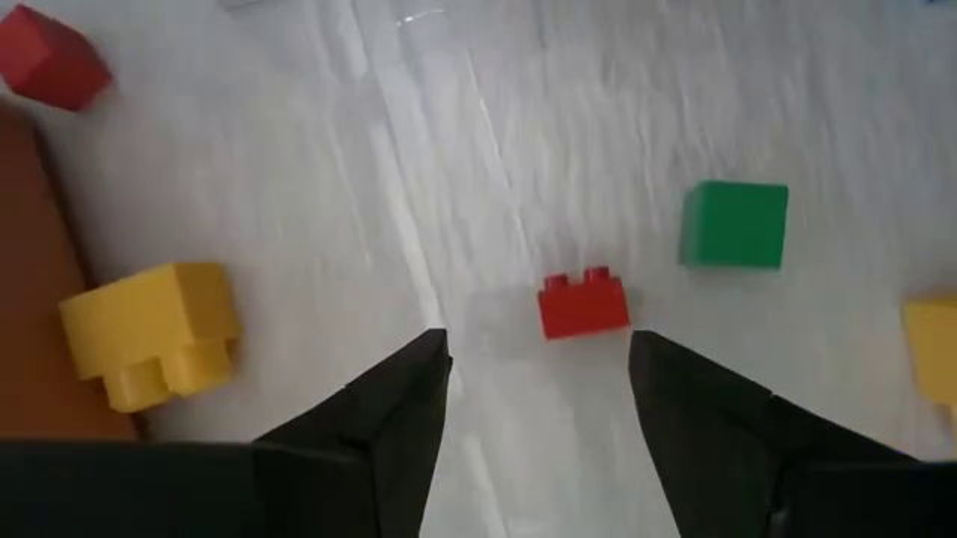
**Question:** In a mirrored, selfie-style preview of this shot, which way from the green cube at (x=734, y=224) is the yellow brick at (x=148, y=329): right or left?
**Answer:** right

**Question:** To stop the green cube at (x=734, y=224) from being pushed sideways into the small red studded brick at (x=583, y=305), which side of the green cube at (x=734, y=224) should a stopper go on, left or right, as the camera sees it?
**Answer:** left

**Question:** In a top-to-bottom list of what's in the photo, would the green cube at (x=734, y=224) be placed after the yellow brick at (x=148, y=329)?
**Answer:** no

**Question:** Would swinging the camera right bring the yellow brick at (x=148, y=329) closer to the middle of the image?
**Answer:** no

